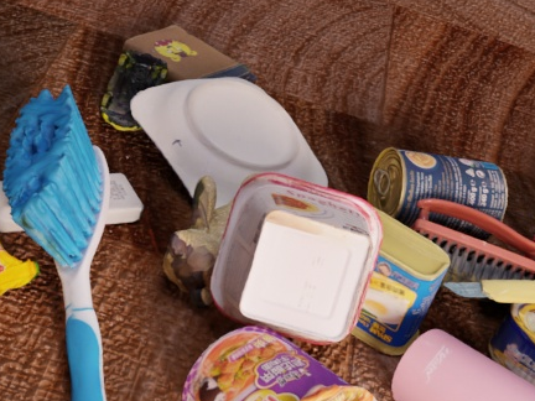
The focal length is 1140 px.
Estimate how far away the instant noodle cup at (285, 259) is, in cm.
81.4
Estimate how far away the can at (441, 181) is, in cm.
105.7
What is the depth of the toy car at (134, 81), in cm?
107.6
